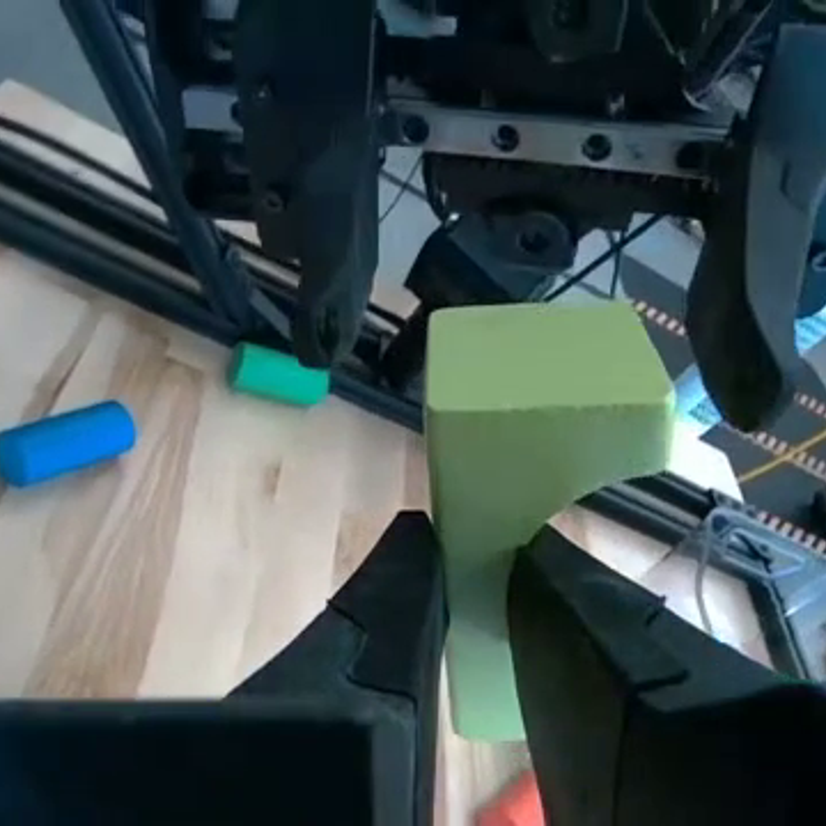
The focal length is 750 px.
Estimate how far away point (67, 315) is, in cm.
45.1
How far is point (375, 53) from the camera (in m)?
0.148
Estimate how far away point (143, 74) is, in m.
0.388
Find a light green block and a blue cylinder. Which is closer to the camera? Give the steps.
Light green block: at (551, 416), depth ~ 8.7 cm
Blue cylinder: at (81, 437), depth ~ 37.3 cm
Compare the depths: 8.7 < 37.3
Closer: light green block
